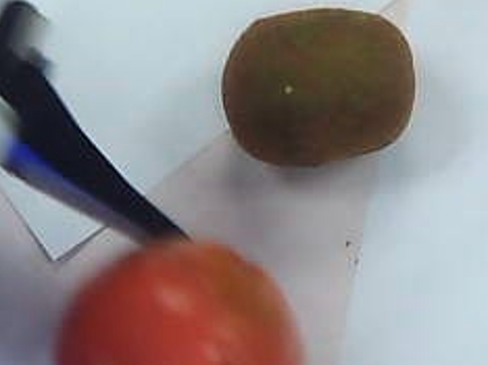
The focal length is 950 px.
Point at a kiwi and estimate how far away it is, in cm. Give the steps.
Position in the image: (315, 82)
Endpoints: (223, 100), (413, 73)
Size in the image = √((413 - 223)² + (100 - 73)²) = 192 px
Physical size ≈ 7.0 cm
Depth = focal length · physical size / size in the image = 950 · 7.0 / 192 = 34.6 cm
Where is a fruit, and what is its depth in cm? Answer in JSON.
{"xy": [182, 355], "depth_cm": 26.6}
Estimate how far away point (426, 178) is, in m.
0.377
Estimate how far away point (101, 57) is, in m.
0.421
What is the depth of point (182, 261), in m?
0.279
